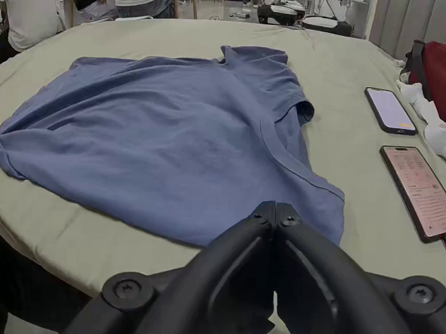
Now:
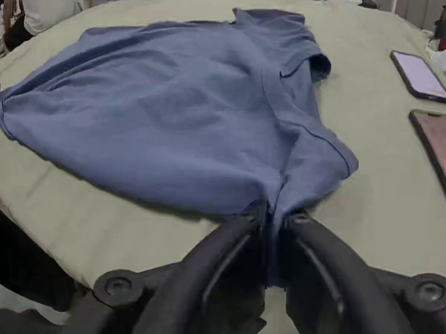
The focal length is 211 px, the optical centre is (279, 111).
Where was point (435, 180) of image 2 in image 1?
[401, 204]
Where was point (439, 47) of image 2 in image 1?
[409, 80]
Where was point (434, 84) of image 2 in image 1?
[403, 118]
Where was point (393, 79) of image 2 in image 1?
[367, 117]
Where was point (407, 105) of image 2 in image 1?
[379, 142]
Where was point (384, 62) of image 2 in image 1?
[359, 99]
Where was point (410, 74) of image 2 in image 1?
[381, 110]
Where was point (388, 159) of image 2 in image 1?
[363, 190]
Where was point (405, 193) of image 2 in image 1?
[376, 215]
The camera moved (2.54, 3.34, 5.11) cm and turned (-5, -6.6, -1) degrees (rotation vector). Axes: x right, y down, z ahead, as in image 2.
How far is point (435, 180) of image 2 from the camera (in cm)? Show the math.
Match in image 1: (401, 204)
Lens distortion: too large to triangulate
Estimated depth: about 16.0 cm
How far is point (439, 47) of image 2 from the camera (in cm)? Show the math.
Match in image 1: (409, 80)
Lens distortion: too large to triangulate
Estimated depth: about 42.1 cm
